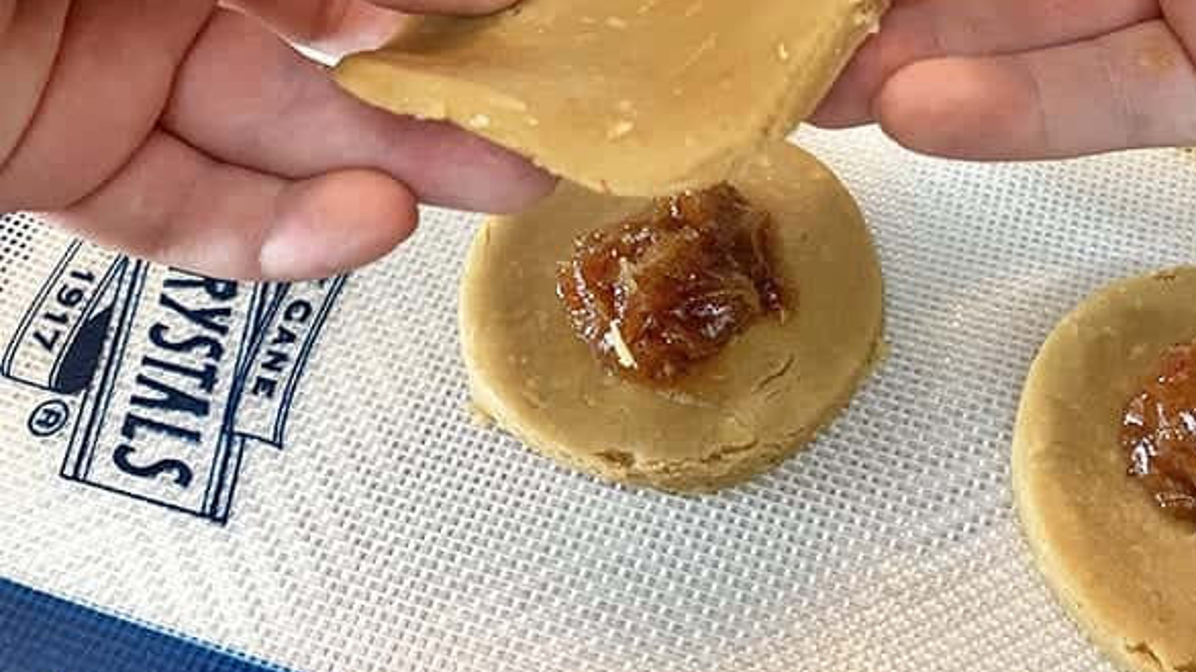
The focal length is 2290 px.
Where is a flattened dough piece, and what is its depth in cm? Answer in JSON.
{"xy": [643, 45], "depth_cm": 34.8}
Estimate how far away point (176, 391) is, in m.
0.409
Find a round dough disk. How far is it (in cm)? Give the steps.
Pixel: (713, 393)
Edges: (468, 372), (880, 311)
Size in the image = sqrt((880 - 468)**2 + (372 - 311)**2) = 416 px
Physical size ~ 7.2 cm
Distance = focal length * physical size / size in the image = 2290 * 7.2 / 416 = 39.6 cm
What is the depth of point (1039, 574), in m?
0.377
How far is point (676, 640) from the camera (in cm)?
37.4
